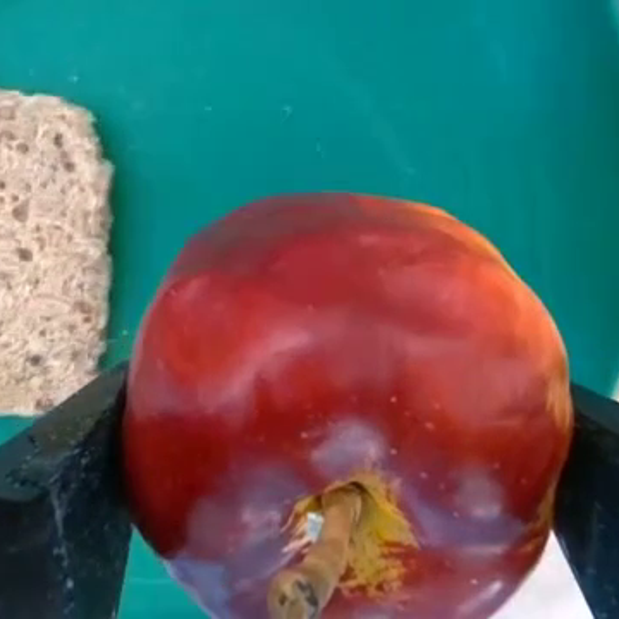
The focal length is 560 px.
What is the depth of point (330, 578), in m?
0.075
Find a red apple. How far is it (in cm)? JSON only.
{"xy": [349, 406], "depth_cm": 7.2}
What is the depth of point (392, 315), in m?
0.072
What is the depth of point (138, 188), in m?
0.159
